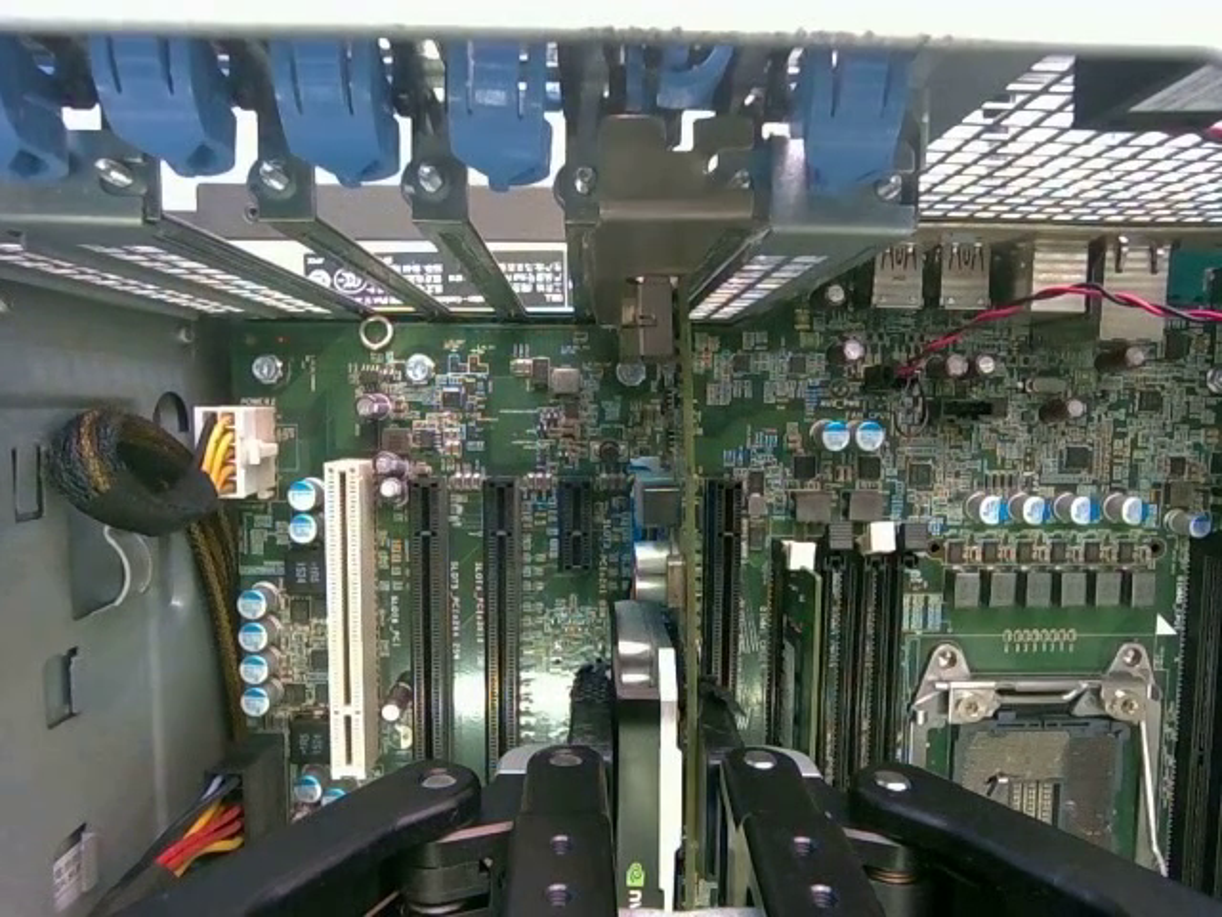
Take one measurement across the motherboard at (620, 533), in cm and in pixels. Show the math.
Physical size ≈ 26.8 cm
Edges: (262, 500), (1188, 586)
Size in the image = √((1188 - 262)² + (586 - 500)²) = 930 px
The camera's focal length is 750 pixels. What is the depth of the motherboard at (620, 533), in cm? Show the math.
Distance from the camera = focal length × physical size / size in the image = 750 × 26.8 / 930 = 21.6 cm
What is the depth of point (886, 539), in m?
0.198
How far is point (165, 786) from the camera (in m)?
0.186
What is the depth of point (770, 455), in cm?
21.2
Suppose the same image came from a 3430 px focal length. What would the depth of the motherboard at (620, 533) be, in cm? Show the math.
Distance from the camera = focal length × physical size / size in the image = 3430 × 26.8 / 930 = 98.8 cm
